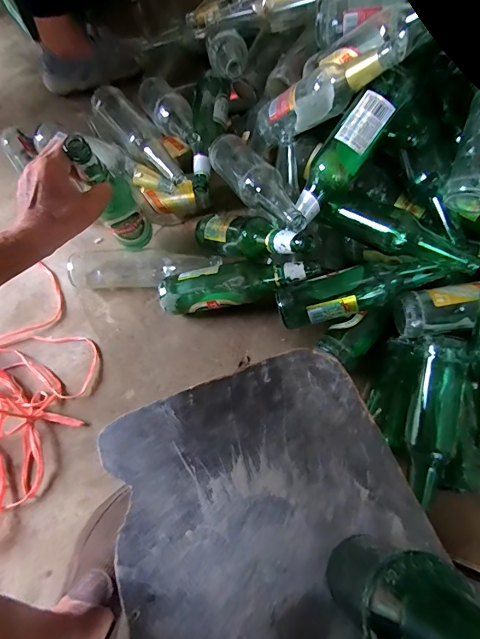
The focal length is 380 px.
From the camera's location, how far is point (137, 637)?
33.8 cm

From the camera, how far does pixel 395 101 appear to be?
0.521 meters

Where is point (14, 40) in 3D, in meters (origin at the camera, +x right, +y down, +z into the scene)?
(-0.620, -0.767, 1.039)

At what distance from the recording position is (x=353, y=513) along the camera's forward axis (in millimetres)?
372

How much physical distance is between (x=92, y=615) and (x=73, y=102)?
1059mm

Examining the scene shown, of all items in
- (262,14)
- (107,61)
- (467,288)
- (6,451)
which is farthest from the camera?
(107,61)

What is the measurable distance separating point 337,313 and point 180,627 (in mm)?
412

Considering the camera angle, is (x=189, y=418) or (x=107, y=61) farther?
(x=107, y=61)

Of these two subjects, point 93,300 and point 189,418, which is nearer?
point 189,418

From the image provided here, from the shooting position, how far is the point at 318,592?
0.345m

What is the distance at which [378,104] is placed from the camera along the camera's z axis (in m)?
0.516

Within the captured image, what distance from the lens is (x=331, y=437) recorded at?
1.313ft

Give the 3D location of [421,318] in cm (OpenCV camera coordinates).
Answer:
(26.5, -0.2, 55.3)

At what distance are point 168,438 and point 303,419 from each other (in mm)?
148

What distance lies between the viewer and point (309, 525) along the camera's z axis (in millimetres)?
369

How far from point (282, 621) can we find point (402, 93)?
2.077 feet

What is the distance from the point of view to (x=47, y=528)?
567 mm

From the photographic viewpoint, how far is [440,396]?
54.2 cm

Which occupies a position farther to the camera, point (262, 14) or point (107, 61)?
point (107, 61)

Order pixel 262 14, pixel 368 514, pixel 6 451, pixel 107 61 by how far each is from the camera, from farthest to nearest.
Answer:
pixel 107 61, pixel 262 14, pixel 6 451, pixel 368 514

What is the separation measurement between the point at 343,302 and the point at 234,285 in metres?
0.166

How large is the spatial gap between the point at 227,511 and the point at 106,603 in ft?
0.752

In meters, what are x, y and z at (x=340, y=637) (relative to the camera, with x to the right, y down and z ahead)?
(0.088, 0.277, 0.330)
